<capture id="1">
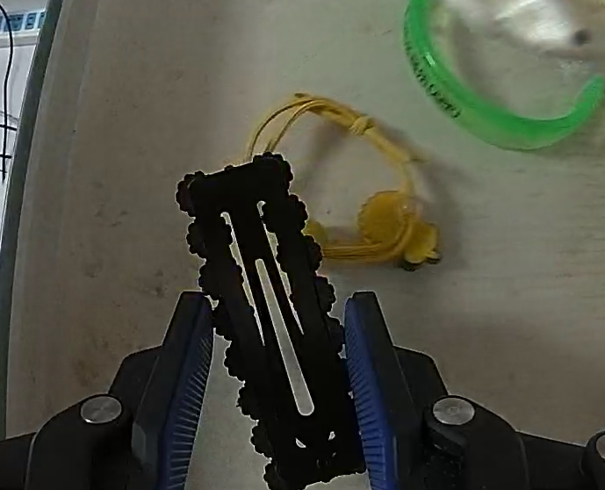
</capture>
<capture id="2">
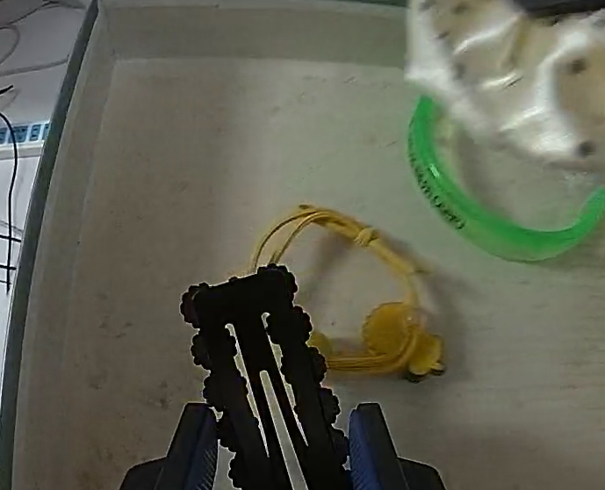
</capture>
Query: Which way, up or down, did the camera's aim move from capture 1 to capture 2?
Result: Up.
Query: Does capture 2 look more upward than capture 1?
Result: Yes.
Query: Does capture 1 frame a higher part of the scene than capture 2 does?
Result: No.
